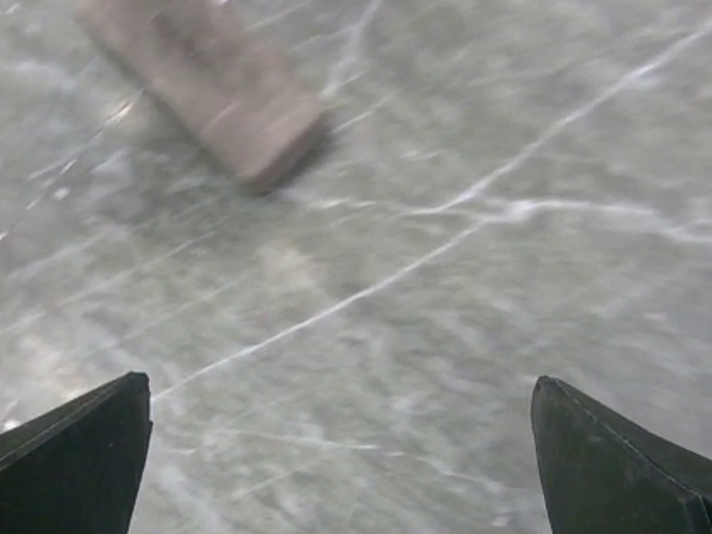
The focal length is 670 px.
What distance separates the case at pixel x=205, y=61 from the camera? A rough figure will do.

Close to 39 cm.

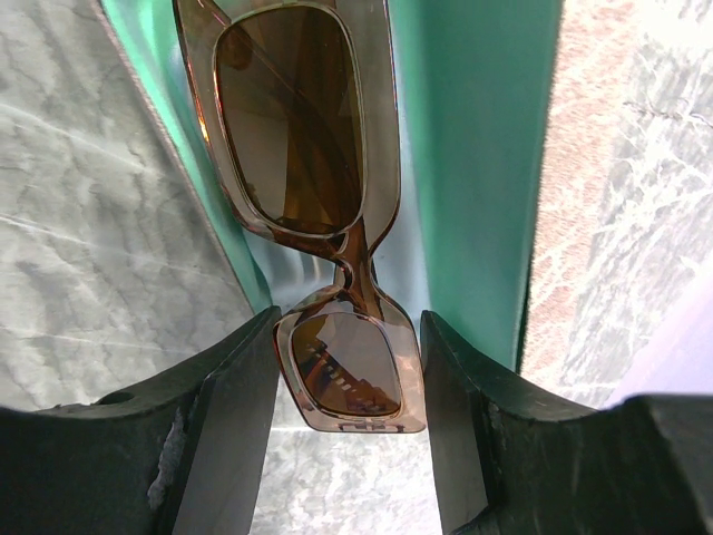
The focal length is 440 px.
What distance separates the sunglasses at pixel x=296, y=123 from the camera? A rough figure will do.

Close to 10 cm.

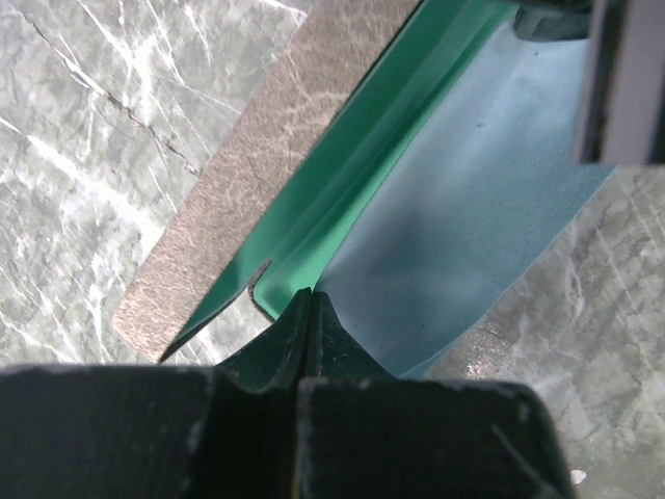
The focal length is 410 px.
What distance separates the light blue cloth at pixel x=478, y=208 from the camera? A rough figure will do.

Close to 15 cm.

